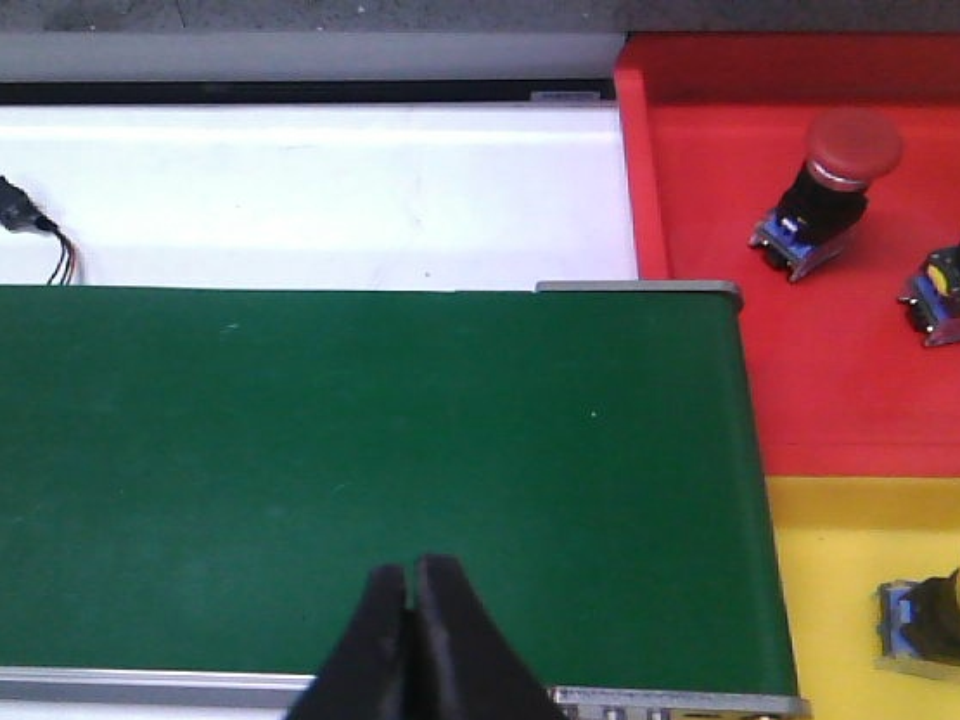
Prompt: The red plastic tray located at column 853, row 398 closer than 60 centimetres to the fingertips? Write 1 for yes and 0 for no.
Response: 1

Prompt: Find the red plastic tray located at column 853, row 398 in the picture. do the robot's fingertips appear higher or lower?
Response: lower

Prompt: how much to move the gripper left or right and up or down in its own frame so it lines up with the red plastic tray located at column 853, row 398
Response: right by 19.0 centimetres and down by 5.9 centimetres

